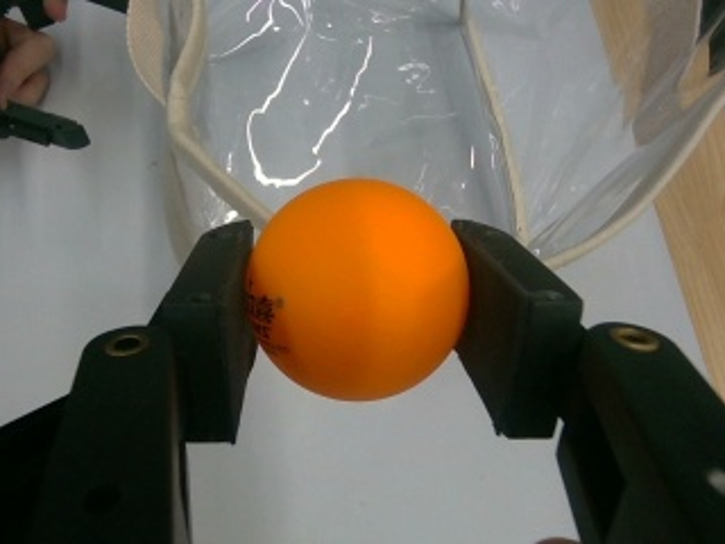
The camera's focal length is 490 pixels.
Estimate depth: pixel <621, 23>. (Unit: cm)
42.2cm.

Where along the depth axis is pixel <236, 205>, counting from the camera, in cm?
13.0cm.

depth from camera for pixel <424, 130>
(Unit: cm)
38.0cm.

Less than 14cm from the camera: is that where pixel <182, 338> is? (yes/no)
Yes.

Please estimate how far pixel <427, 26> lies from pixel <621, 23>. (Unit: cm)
16.1cm.

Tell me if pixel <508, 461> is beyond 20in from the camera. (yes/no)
No.

